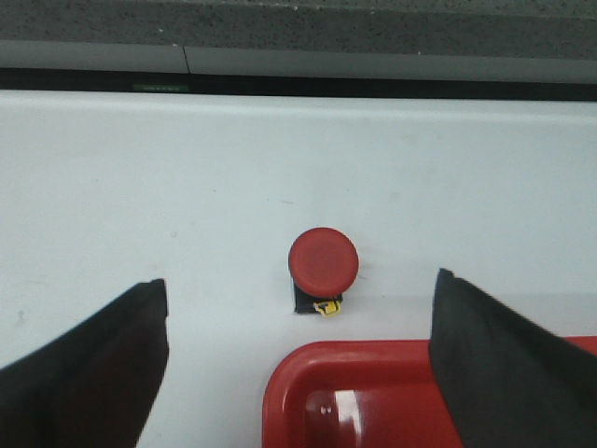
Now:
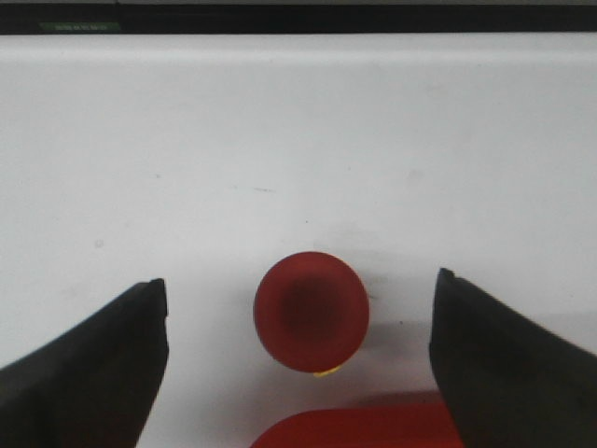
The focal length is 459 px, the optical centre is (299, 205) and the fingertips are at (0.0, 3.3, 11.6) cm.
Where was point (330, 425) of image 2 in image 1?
[331, 348]
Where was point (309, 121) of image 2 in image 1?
[320, 156]
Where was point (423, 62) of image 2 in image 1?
[400, 118]
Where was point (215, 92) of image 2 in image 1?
[256, 135]
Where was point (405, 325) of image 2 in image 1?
[386, 297]
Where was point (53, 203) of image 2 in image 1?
[143, 207]
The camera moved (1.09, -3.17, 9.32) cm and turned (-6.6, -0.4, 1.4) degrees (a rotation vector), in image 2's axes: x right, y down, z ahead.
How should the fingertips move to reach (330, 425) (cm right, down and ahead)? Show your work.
Match in image 1: (331, 348)
Lens distortion: small
Without the rotation = (331, 348) rotated by (6.6, 0.4, -1.4) degrees = (336, 291)
Disparity in y = 291 - 425 = -134 px
Pixels from centre = 291 - 205 = 86 px
Depth = (focal length * move down - pixels from centre * move ahead) / disparity = (459 * (-3.17) - 86 * 9.32) / (-134) = (-1455.03 - 801.52) / (-134) = -2256.55 / (-134) = 16.8 cm
Right of the camera = (x - centre x) * depth / focal length = (330 - 299) * 16.8 / 459 = 1.1 cm
Down from the camera = (y - centre y) * depth / focal length = (425 - 205) * 16.8 / 459 = 8.1 cm
From the fingertips = (right, down, depth) - fingertips = (1.1, 8.1, 16.8) - (0.0, 3.3, 11.6) = (1.1, 4.8, 5.2) cm
Between the fingers? no
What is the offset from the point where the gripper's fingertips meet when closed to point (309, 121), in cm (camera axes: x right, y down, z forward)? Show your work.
Match in image 1: (320, 156)
Lens distortion: small
Without the rotation = (320, 156) rotated by (6.6, 0.4, -1.4) degrees = (322, 101)
Disparity in y = 101 - 121 = -20 px
Pixels from centre = 101 - 205 = -104 px
Depth = (focal length * move down - pixels from centre * move ahead) / disparity = (459 * (-3.17) - (-104) * 9.32) / (-20) = (-1455.03 - (-969.28)) / (-20) = -485.75 / (-20) = 24.3 cm
Right of the camera = (x - centre x) * depth / focal length = (309 - 299) * 24.3 / 459 = 0.5 cm
Down from the camera = (y - centre y) * depth / focal length = (121 - 205) * 24.3 / 459 = -4.4 cm
From the fingertips = (right, down, depth) - fingertips = (0.5, -4.4, 24.3) - (0.0, 3.3, 11.6) = (0.5, -7.7, 12.7) cm
Between the fingers? no
